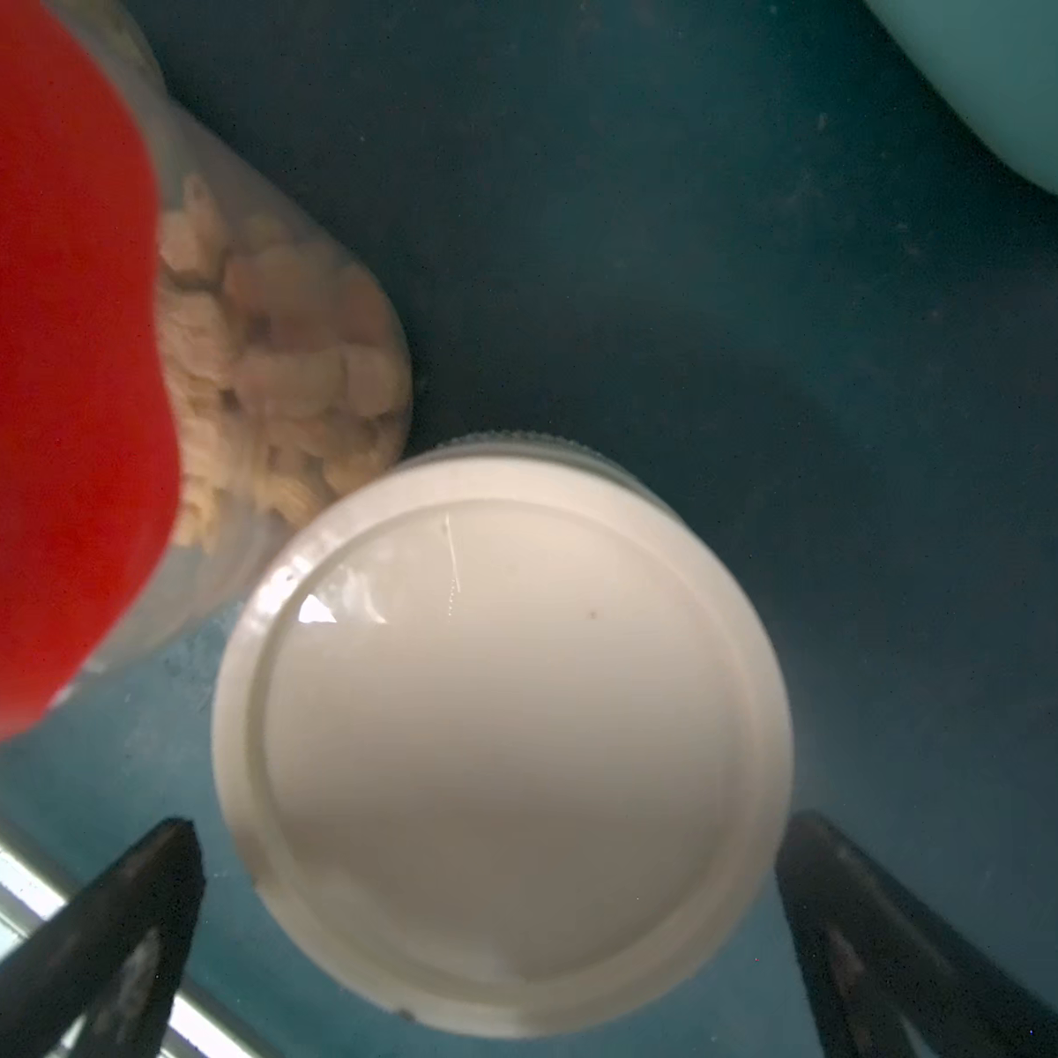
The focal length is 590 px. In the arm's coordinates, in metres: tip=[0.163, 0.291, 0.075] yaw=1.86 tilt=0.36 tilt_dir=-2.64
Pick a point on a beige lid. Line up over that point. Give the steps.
Beige lid: pixel (504, 733)
Going straight down, the gripper lands at: (487, 854)
Offset right in the image ≈ 0.003 m
Offset up in the image ≈ 0.024 m
Image right, in the arm's axes = (cos(yaw), sin(yaw)) = (cos(1.86), sin(1.86)) = (-0.285, 0.958)
Image up, in the arm's axes = (-sin(yaw), cos(yaw)) = (-0.958, -0.285)
Move = offset right × image right + offset up × image up = 0.003 × (-0.285, 0.958) + 0.024 × (-0.958, -0.285) = (-0.024, -0.004) m
New position = tip + move = (0.163, 0.291) + (-0.024, -0.004) = (0.139, 0.287) m
Length of the move = √((-0.024)² + (-0.004)²) = 0.024 m
Already lined up (within 0.02 m)? 0.024 ≥ 0.02, so no
